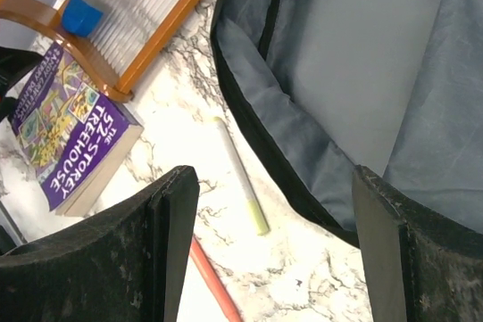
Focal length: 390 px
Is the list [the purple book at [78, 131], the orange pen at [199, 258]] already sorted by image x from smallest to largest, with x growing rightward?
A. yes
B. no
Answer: A
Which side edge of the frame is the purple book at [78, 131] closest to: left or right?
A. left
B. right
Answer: A
